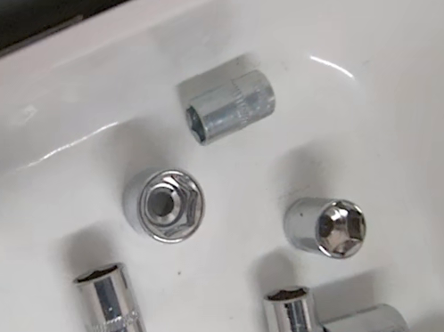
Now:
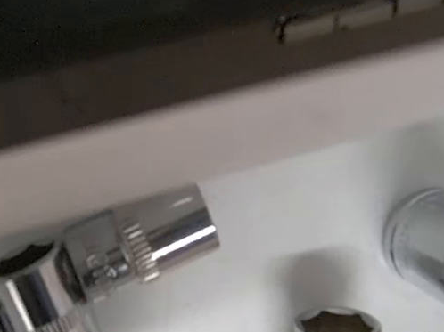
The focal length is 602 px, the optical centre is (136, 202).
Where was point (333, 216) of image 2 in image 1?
[86, 204]
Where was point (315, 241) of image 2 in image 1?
[78, 224]
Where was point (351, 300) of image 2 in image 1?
[114, 258]
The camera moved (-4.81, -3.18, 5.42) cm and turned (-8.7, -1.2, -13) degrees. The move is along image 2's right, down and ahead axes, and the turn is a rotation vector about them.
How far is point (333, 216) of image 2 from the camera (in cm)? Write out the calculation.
Same point in image 1: (86, 204)
Lens distortion: small
Corrected for the turn = (86, 204) rotated by (8.7, 1.2, 13) degrees = (109, 103)
Disparity in x = 109 − 333 = -224 px
Pixels from centre = 109 − 136 = -27 px
Depth = (focal length × move right − pixels from centre × move ahead) ÷ disparity = (602 × (-4.81) − (-27) × 5.42) ÷ (-224) = (-2895.62 − (-146.34)) ÷ (-224) = -2749.28 ÷ (-224) = 12.3 cm
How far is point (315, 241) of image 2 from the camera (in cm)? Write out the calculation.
Same point in image 1: (78, 224)
Lens distortion: small
Corrected for the turn = (78, 224) rotated by (8.7, 1.2, 13) degrees = (97, 121)
Disparity in x = 97 − 315 = -218 px
Pixels from centre = 97 − 136 = -39 px
Depth = (focal length × move right − pixels from centre × move ahead) ÷ disparity = (602 × (-4.81) − (-39) × 5.42) ÷ (-218) = (-2895.62 − (-211.38)) ÷ (-218) = -2684.24 ÷ (-218) = 12.3 cm
